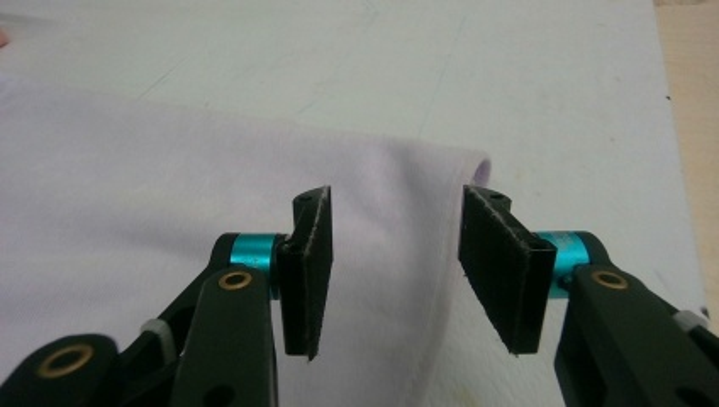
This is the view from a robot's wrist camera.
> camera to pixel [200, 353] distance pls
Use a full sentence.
From where the picture was taken, pixel [200, 353] is about 5.1 cm away.
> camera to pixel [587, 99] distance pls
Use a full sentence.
From where the picture was taken, pixel [587, 99] is about 20.6 cm away.
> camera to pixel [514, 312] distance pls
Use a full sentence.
From where the picture was taken, pixel [514, 312] is about 7.5 cm away.
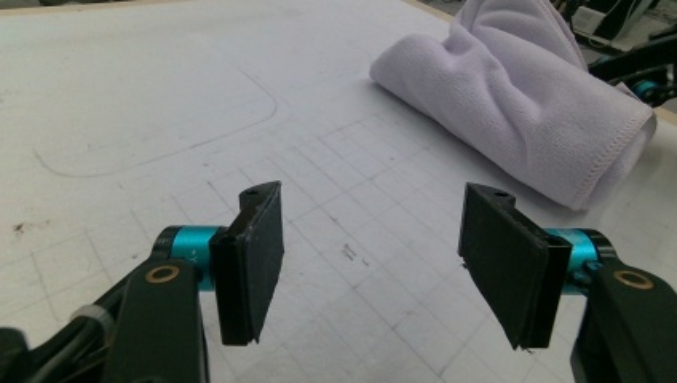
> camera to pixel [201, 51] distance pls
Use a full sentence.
From where the picture was taken, pixel [201, 51] is about 29.5 cm away.
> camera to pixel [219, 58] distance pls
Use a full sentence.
From where the picture was taken, pixel [219, 58] is about 29.2 cm away.
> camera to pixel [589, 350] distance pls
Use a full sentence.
From where the picture was taken, pixel [589, 350] is about 6.5 cm away.
